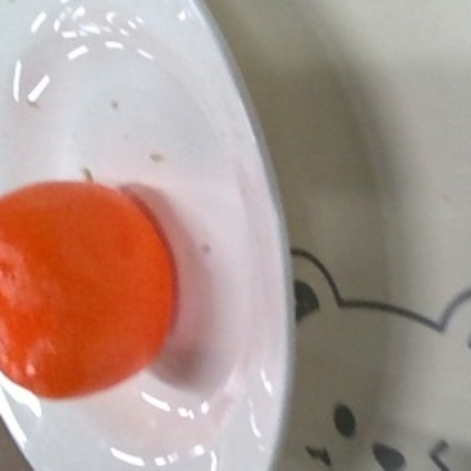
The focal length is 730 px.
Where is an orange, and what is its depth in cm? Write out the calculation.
Position in the image: (63, 262)
Edges: (34, 183), (102, 388)
Span in the image = √((102 - 34)² + (388 - 183)²) = 216 px
Actual span ≈ 7.0 cm
Distance = focal length · actual span / span in the image = 730 · 7.0 / 216 = 23.7 cm
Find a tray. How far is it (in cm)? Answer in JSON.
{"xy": [436, 14], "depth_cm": 17.5}
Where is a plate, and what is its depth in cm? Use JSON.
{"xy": [80, 64], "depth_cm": 25.2}
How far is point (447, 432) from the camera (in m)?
0.200
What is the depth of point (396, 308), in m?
0.203
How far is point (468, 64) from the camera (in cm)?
17.2
